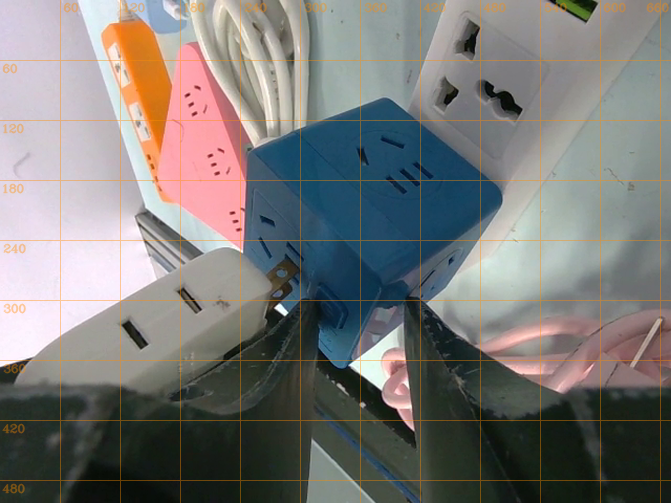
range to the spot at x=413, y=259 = 12 cm
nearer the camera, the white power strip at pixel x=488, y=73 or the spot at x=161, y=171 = the white power strip at pixel x=488, y=73
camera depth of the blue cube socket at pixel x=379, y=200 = 13 cm
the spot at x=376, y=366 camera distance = 32 cm
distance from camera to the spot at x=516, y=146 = 13 cm
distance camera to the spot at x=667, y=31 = 12 cm
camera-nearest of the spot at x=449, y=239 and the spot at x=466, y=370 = the spot at x=466, y=370
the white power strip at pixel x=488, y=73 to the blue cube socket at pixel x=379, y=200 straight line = 5 cm
